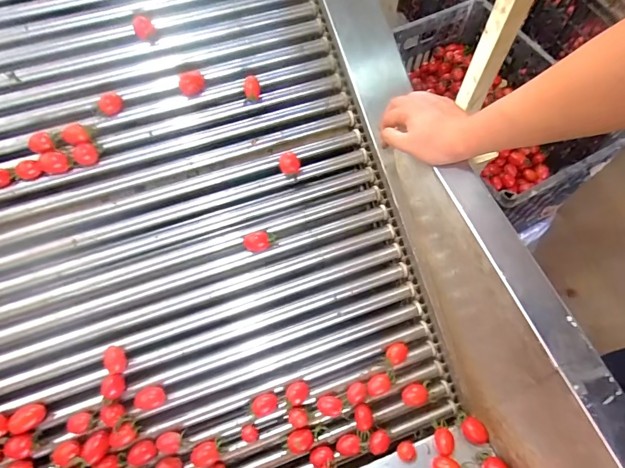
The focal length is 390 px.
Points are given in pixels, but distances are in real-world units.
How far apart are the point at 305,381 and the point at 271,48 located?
19.75 inches

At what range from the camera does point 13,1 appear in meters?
0.551

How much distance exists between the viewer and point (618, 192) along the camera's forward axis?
1.200m

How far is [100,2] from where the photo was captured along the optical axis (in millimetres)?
569

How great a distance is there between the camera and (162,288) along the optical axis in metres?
0.544

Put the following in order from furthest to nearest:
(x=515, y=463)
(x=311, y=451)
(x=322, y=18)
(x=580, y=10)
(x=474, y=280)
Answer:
(x=580, y=10)
(x=322, y=18)
(x=311, y=451)
(x=515, y=463)
(x=474, y=280)

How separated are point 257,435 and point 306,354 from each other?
0.410ft

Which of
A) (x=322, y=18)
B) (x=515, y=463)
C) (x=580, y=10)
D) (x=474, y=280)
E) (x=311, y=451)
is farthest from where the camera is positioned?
(x=580, y=10)

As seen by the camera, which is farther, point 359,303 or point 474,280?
point 359,303

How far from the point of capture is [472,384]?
1.692 feet

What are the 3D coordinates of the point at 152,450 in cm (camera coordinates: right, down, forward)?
(-21.0, 28.5, 50.8)

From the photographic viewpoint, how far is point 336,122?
1.951ft

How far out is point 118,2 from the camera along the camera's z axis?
1.858ft

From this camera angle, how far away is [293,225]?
0.578 metres

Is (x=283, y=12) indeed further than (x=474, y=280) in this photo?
Yes

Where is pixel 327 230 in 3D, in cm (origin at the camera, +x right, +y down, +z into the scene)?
(2.3, -0.6, 58.0)

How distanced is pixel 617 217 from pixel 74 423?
4.807 ft

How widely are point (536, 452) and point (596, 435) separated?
0.375 ft

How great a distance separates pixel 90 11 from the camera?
1.862ft

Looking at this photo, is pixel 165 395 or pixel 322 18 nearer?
pixel 165 395

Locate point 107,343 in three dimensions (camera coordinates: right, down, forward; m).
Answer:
(-0.276, 0.147, 0.522)

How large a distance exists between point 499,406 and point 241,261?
380 millimetres

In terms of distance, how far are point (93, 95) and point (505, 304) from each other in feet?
1.947
